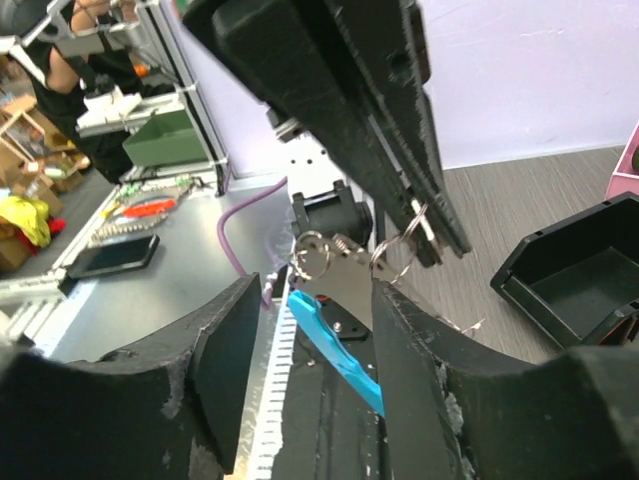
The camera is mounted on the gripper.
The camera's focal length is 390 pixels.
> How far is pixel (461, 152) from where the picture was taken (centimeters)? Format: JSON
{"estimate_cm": 72.0}
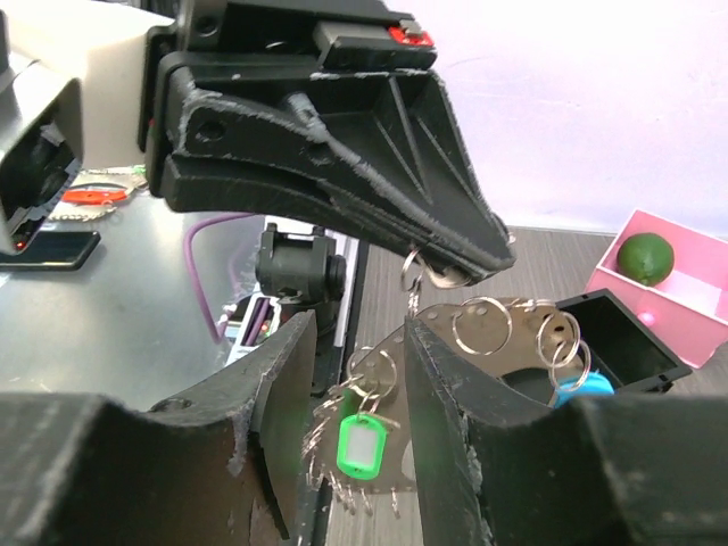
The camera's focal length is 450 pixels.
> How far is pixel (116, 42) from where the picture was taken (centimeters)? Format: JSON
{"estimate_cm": 11.7}
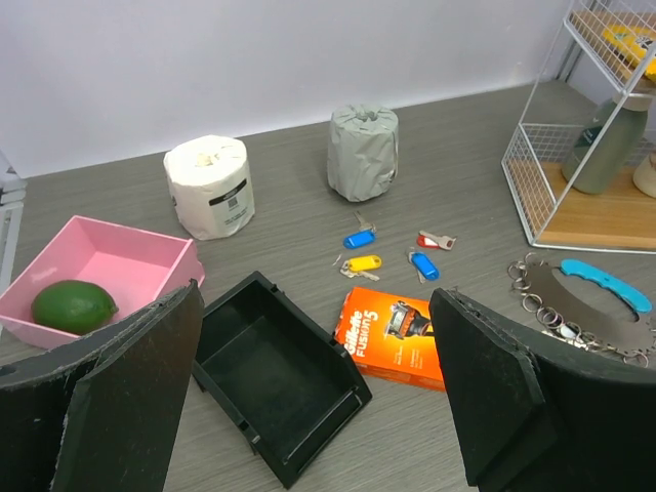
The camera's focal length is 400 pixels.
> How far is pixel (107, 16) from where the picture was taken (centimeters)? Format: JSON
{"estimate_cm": 55.4}
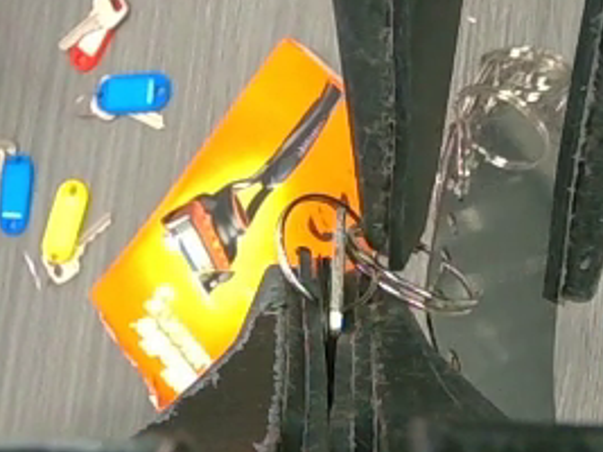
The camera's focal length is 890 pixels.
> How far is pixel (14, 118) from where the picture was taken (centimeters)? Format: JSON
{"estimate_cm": 54.7}
